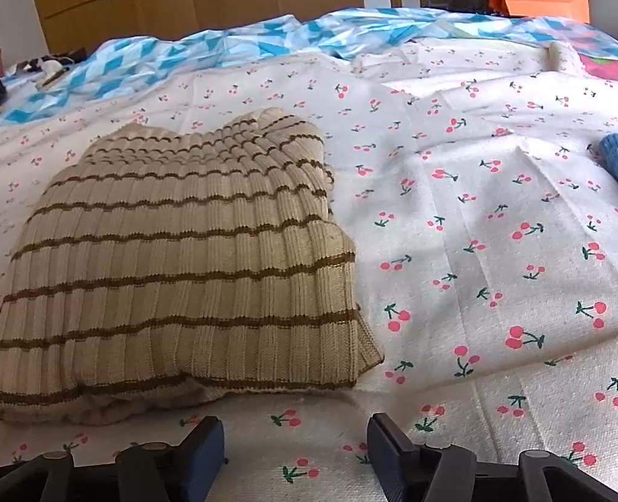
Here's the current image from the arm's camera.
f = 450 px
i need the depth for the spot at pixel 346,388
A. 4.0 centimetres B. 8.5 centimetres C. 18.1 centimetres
C. 18.1 centimetres

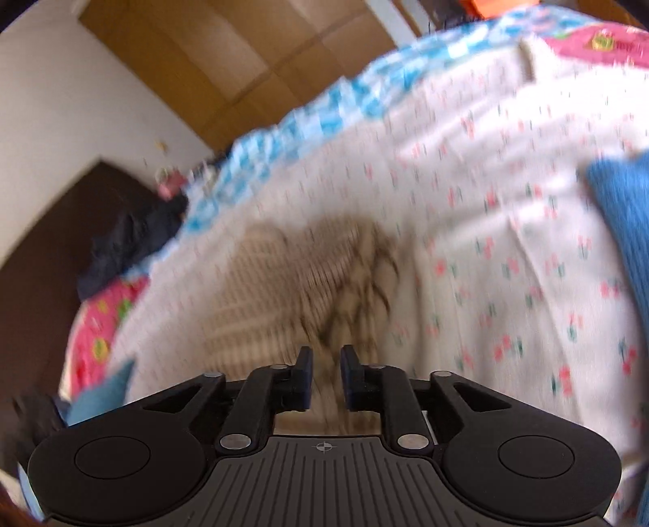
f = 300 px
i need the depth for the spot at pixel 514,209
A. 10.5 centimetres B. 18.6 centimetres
B. 18.6 centimetres

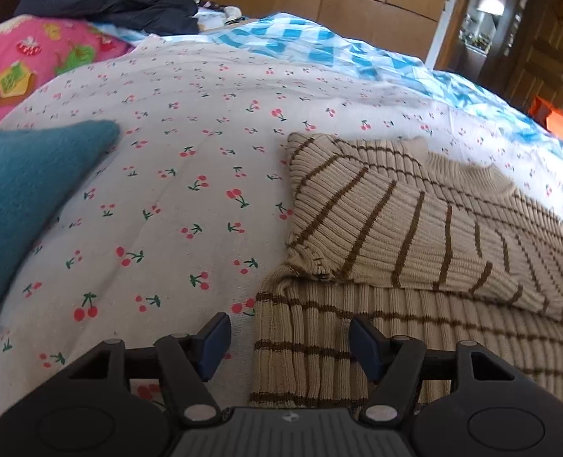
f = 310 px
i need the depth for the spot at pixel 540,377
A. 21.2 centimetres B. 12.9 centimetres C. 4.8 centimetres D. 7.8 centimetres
B. 12.9 centimetres

